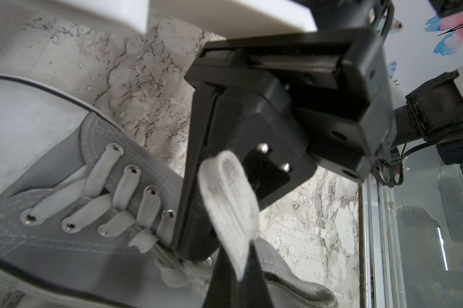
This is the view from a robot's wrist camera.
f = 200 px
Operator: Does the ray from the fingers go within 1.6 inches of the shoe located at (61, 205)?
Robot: no
